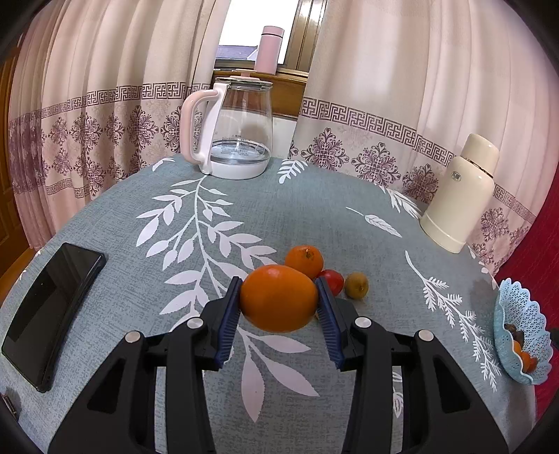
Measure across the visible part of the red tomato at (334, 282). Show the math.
Real size: about 2.7 cm
Edge pixels: (324, 269), (341, 290)
Size in pixels = sqrt((341 - 324)^2 + (290 - 269)^2) = 27 px
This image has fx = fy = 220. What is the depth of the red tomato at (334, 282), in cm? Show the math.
Depth = focal length * real size / size in pixels = 220 * 2.7 / 27 = 22.0 cm
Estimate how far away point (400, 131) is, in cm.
46.1
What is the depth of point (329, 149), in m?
0.544
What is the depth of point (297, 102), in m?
0.508
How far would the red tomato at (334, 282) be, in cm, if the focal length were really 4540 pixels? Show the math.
Depth = focal length * real size / size in pixels = 4540 * 2.7 / 27 = 454.0 cm
